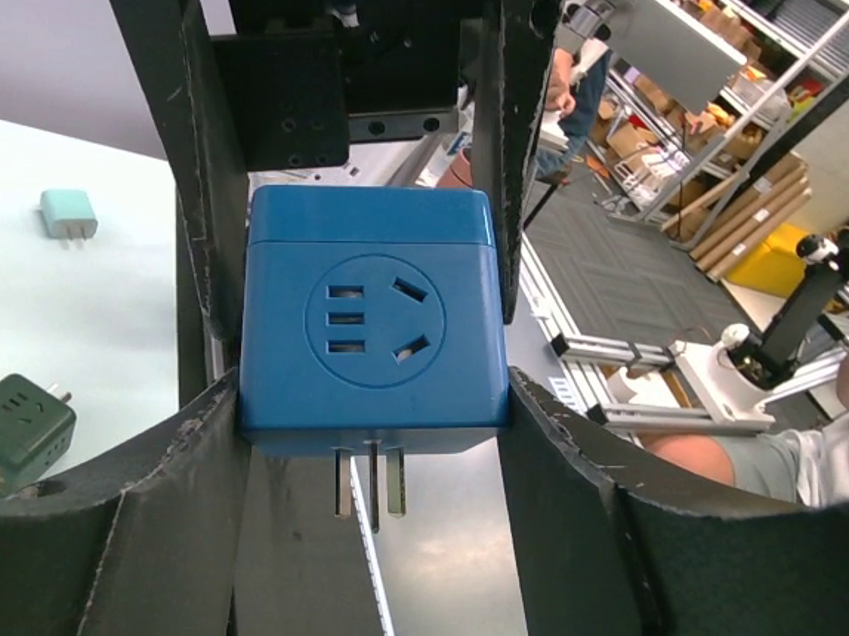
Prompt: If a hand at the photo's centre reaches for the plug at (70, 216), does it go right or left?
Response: left

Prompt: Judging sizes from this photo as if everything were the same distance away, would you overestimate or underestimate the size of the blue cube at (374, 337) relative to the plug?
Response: overestimate

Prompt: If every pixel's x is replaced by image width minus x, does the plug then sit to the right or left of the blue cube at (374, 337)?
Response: right

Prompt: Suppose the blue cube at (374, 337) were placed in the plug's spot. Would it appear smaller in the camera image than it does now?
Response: yes

